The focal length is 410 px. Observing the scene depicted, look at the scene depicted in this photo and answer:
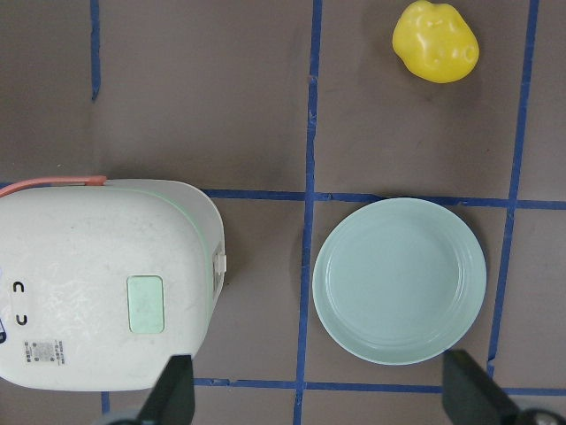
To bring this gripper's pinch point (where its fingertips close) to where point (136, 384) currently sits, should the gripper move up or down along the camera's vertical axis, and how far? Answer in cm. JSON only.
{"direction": "down", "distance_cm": 8.0}

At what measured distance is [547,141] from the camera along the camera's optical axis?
1.542 feet

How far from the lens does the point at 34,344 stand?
312mm

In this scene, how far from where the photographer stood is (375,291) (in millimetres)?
489

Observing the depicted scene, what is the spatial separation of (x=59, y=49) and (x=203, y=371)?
413mm

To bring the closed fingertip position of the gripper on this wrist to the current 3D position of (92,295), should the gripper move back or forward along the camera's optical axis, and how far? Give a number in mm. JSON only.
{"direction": "forward", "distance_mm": 145}

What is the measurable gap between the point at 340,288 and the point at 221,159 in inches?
8.05

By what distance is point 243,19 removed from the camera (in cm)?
44.9

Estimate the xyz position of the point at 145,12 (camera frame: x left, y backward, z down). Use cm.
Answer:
(15.7, -44.7, -21.6)

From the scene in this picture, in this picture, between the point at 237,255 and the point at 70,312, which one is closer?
the point at 70,312

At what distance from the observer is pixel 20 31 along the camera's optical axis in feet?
1.472

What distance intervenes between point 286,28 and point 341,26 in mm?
61

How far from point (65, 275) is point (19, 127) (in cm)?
25.9

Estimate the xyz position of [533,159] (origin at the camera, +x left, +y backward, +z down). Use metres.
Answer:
(-0.285, -0.473, -0.058)

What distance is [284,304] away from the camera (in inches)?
19.69

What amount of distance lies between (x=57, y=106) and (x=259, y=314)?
0.336m

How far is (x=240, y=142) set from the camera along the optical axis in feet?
1.539

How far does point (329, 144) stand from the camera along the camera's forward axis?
470mm

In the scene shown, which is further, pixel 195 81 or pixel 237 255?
pixel 237 255

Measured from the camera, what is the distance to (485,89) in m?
0.461

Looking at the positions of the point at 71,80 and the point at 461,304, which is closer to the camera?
the point at 71,80

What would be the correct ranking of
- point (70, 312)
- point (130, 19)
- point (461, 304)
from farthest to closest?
point (461, 304) > point (130, 19) > point (70, 312)

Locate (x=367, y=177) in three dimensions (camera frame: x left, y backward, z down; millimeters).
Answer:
(-92, -476, -38)

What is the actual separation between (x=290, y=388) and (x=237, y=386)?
0.220 ft

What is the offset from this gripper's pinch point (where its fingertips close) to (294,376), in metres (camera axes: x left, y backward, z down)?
(0.004, -0.355, 0.150)

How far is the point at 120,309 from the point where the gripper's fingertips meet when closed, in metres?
0.202

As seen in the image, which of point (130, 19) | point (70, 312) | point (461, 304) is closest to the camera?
point (70, 312)
